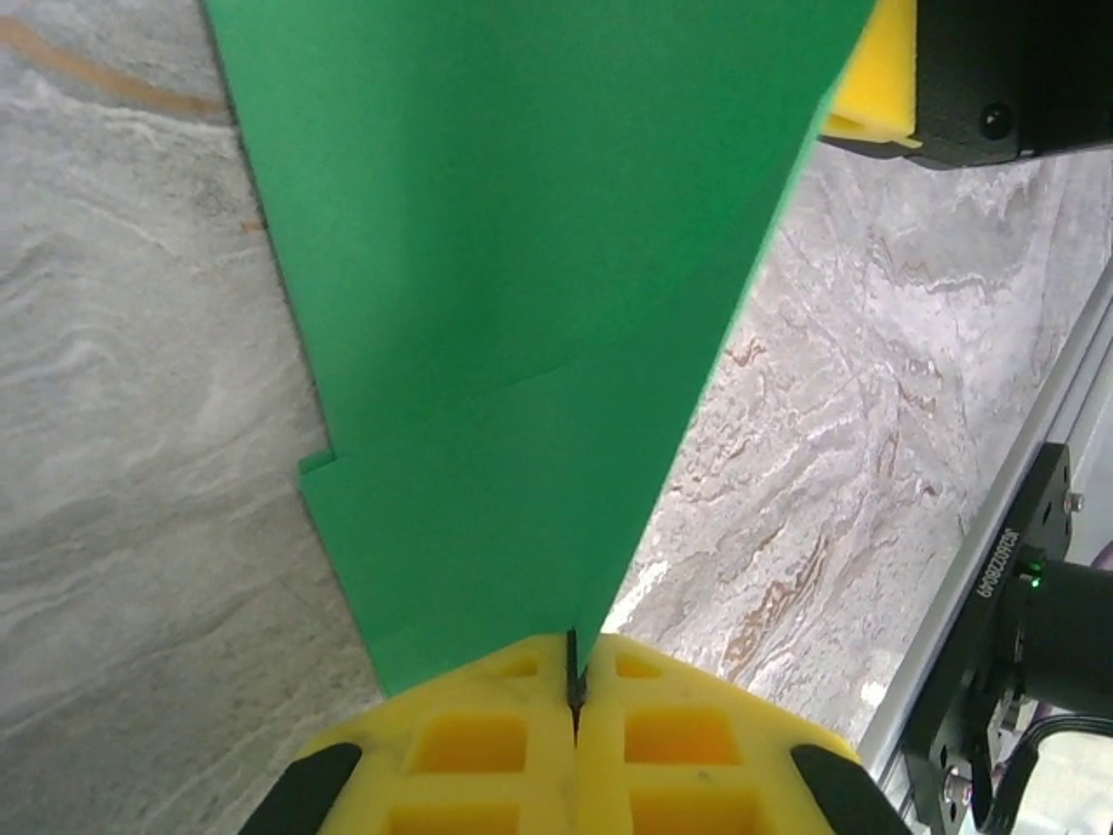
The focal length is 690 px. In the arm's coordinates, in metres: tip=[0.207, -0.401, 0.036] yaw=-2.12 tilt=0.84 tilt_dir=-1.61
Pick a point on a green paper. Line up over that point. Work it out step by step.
Green paper: at (524, 195)
Where the gripper would land: (477, 630)
Offset right in the image ≈ -0.006 m, ignoring height (the point only appears right of the landing spot because of the viewpoint)
Offset up in the image ≈ 0.065 m
Image right, in the arm's axes = (cos(yaw), sin(yaw)) = (cos(-2.12), sin(-2.12)) = (-0.522, -0.853)
Image up, in the arm's axes = (-sin(yaw), cos(yaw)) = (0.853, -0.522)
Move = offset right × image right + offset up × image up = -0.006 × (-0.522, -0.853) + 0.065 × (0.853, -0.522) = (0.059, -0.029) m
New position = tip + move = (0.207, -0.401) + (0.059, -0.029) = (0.266, -0.430) m
Length of the move = √(0.059² + (-0.029)²) = 0.066 m
Already lined up (within 0.02 m)? 0.066 ≥ 0.02, so no
